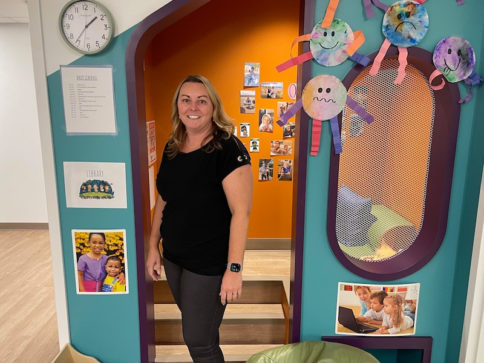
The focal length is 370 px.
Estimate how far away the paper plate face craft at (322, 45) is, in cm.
148.8
